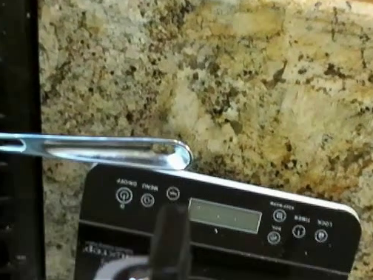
Question: the depth at point (151, 136)? Answer in centimetres.
Answer: 57.9 centimeters.

Question: I'd like to know the distance between point (151, 136) and the black cooktop at (219, 233). Answer in centimetres.
Answer: 12.6 centimeters.

Question: In this picture, how far from the camera is the granite counter at (263, 63)? Answer in centimetres.
Answer: 52.7 centimeters.

Question: How far is point (207, 178) from where the picture was taken? Answer in centimetres.
Answer: 55.9 centimeters.

Question: How far away does the black cooktop at (219, 233) sit from the point where this was shot? Answer in centimetres.
Answer: 56.7 centimeters.

Question: What's the camera depth reading for point (45, 121)? Answer in centimetres.
Answer: 58.6 centimeters.

Question: Need depth of point (246, 243) from the camera. Answer in centimetres.
Answer: 56.7 centimeters.

